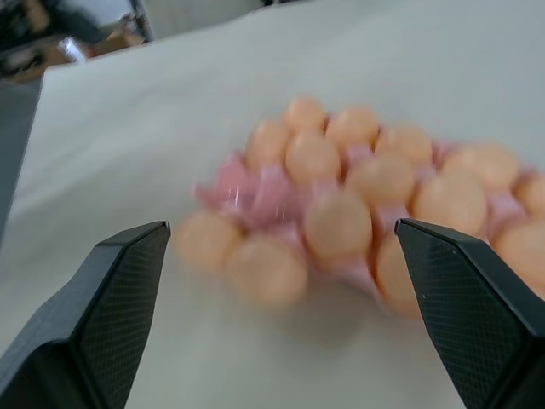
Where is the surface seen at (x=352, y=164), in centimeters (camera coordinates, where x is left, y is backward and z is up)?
(-5.6, -22.1, 2.7)

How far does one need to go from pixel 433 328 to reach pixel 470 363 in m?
0.015

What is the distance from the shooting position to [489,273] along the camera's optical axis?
6.5cm

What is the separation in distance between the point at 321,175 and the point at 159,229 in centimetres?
13.4

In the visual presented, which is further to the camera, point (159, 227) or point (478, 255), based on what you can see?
point (159, 227)

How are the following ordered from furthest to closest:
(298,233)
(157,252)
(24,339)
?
(298,233)
(157,252)
(24,339)

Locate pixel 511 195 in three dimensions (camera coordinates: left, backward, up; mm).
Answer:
(-137, -187, 5)

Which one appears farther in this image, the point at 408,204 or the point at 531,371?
the point at 408,204

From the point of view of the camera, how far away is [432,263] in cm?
8.3

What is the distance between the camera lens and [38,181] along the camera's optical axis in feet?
1.081

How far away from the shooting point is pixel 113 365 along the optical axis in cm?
6.6

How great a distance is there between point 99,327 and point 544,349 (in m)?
0.076

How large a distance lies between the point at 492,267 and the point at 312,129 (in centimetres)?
19.5

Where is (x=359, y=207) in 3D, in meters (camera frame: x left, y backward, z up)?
(-0.046, -0.168, -0.001)

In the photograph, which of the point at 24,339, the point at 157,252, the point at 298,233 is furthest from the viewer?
the point at 298,233

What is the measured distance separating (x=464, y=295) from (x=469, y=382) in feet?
0.060

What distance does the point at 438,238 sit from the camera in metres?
0.081

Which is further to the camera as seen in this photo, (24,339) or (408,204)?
(408,204)

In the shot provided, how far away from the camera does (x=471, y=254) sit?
0.231ft

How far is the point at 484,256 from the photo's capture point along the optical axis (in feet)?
0.233

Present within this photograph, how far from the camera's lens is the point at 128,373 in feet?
0.238

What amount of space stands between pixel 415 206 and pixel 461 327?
118mm

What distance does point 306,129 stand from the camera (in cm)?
25.0
